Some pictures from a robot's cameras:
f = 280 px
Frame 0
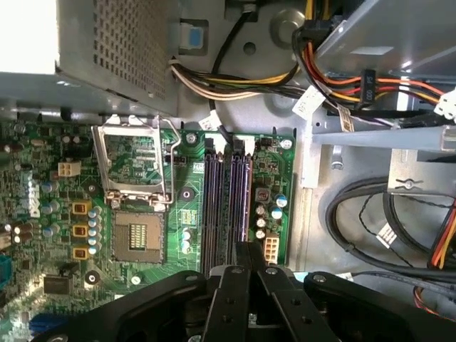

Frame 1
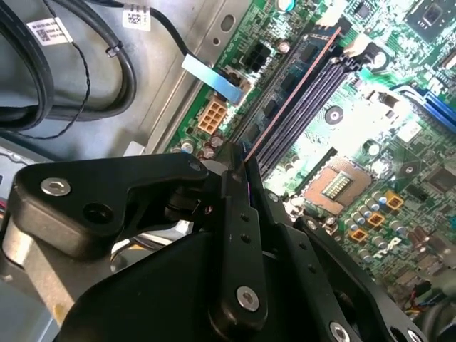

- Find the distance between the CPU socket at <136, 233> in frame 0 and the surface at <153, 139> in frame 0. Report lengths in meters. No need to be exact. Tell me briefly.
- Just about 0.08 meters.
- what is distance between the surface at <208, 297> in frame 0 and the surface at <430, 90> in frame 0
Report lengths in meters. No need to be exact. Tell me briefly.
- Around 0.19 meters.
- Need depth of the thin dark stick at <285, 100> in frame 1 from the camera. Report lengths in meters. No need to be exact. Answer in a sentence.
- I'd estimate 0.17 meters.
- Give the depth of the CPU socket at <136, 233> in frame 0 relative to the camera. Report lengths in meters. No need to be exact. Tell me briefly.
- 0.22 meters, roughly.
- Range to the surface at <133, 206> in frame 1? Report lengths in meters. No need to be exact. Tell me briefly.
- Around 0.09 meters.
